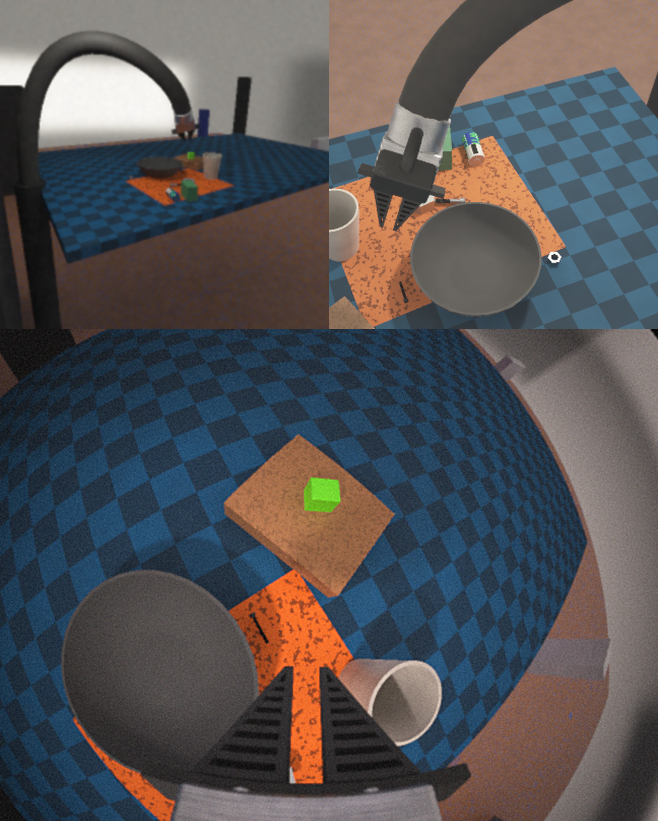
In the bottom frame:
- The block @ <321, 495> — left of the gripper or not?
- Nope
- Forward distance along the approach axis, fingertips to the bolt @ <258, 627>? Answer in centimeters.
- Something like 10.5 centimeters.
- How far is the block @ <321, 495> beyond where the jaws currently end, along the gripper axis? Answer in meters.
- About 0.133 meters, forward only.
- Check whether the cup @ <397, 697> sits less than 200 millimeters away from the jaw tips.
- Yep
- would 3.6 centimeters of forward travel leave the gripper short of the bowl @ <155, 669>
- Yep
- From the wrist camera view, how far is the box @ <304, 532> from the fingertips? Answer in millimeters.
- Roughly 142 millimeters.
